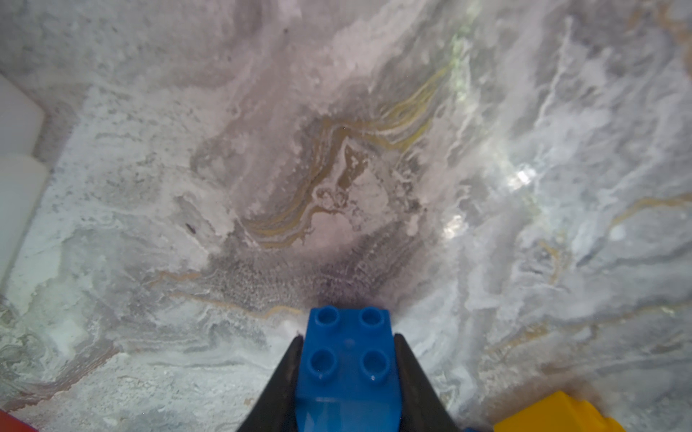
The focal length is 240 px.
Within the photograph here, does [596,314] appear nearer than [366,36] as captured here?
No

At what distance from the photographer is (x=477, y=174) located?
7.4 cm

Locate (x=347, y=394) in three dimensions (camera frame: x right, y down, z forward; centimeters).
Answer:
(0.0, 5.0, 7.1)

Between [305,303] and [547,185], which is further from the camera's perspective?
[305,303]

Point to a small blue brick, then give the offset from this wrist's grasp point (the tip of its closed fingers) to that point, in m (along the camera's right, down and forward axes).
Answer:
(348, 359), offset (0.001, -0.005, -0.016)

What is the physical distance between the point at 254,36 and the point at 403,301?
97 mm

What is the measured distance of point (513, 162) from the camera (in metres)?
0.072

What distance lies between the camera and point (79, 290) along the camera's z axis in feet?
0.384

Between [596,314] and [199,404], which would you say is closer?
[596,314]

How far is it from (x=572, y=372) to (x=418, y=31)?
0.137 metres

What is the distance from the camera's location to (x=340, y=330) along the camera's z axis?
87 mm

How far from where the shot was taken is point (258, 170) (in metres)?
0.082

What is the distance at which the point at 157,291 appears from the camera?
11.1 centimetres

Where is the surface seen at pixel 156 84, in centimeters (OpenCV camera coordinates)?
(-5.9, -3.6, 7.4)

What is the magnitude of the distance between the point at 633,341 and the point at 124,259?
20.9 centimetres

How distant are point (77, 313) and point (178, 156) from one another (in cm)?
11.2

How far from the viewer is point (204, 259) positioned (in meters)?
0.100

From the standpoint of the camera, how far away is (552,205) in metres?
0.076
